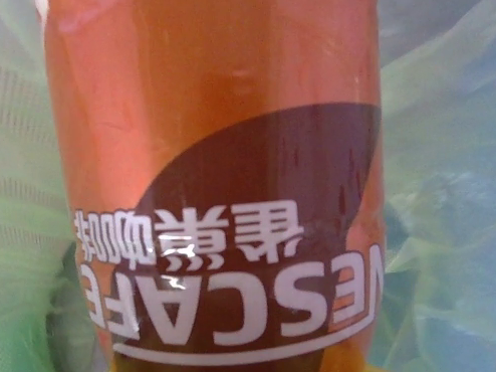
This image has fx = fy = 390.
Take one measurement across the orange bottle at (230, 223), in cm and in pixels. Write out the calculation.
Actual span ≈ 4.9 cm
Edge pixels: (74, 226), (382, 221)
Apparent span = √((382 - 74)² + (226 - 221)²) = 308 px
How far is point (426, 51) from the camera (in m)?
0.105
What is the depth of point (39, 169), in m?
0.198
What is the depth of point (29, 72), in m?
0.144
